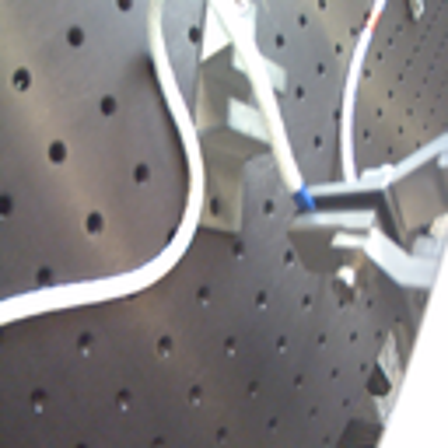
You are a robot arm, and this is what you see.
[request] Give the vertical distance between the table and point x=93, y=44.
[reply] Around 0 millimeters.
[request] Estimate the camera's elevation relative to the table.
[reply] Around 137 millimeters.
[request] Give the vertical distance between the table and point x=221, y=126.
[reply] Around 24 millimeters.
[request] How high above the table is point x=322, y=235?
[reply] Around 60 millimeters.
